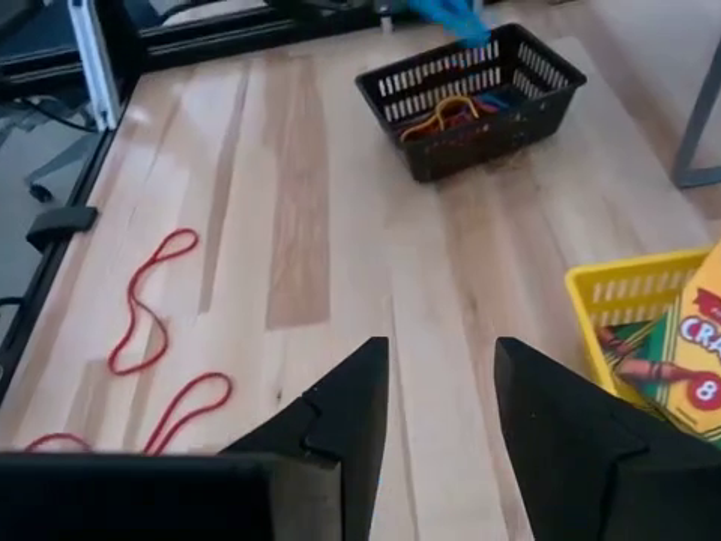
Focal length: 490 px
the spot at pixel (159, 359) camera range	34 cm
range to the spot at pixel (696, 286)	22 cm
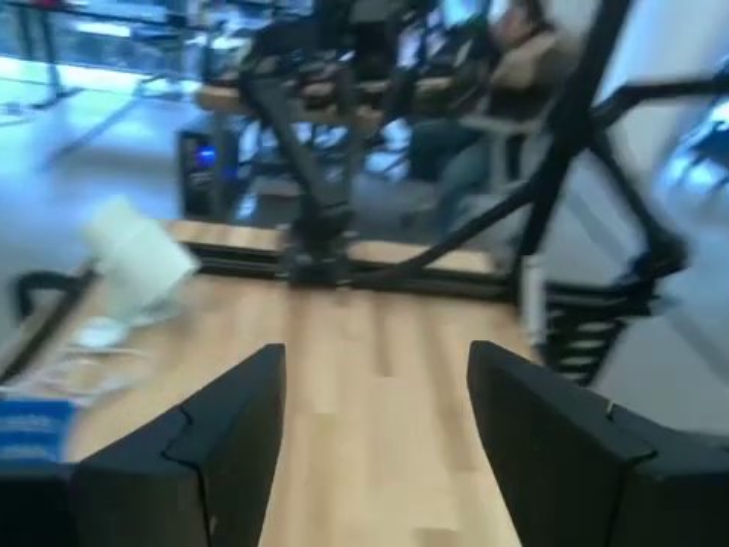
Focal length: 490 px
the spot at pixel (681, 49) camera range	374 cm
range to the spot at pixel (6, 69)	400 cm
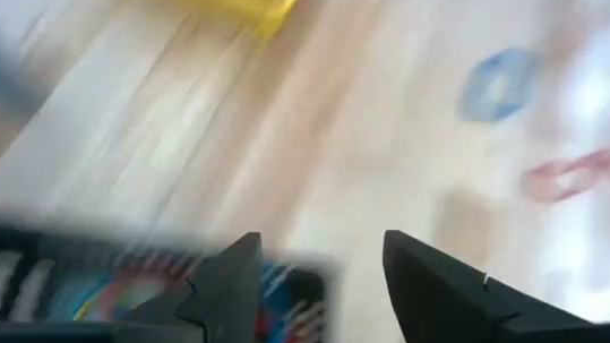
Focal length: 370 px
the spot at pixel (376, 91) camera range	28 cm
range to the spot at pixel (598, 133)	30 cm
